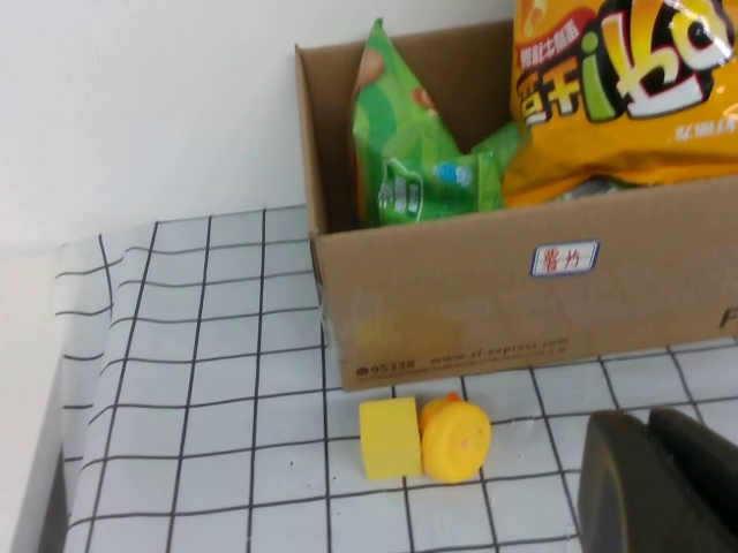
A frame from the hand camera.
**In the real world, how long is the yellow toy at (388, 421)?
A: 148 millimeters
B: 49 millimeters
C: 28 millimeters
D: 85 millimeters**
B

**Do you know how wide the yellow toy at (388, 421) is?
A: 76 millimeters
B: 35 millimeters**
B

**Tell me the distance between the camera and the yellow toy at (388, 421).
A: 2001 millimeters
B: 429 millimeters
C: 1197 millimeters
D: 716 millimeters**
B

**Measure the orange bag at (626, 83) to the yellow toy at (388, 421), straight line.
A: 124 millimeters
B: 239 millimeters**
B

